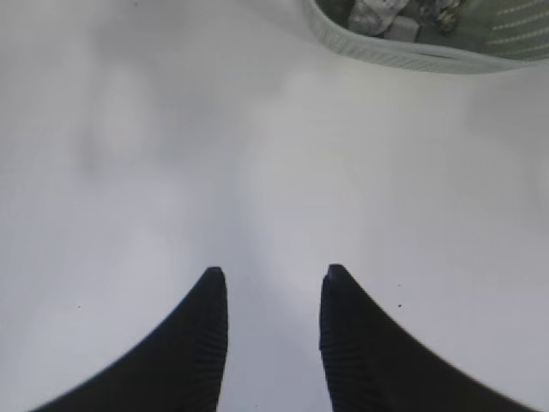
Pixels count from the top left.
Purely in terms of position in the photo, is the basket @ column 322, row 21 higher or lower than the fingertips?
The basket @ column 322, row 21 is higher in the photo.
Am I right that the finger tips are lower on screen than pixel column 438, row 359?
No.
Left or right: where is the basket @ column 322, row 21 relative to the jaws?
Right.
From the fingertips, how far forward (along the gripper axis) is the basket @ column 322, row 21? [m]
0.124 meters in the pointing direction.
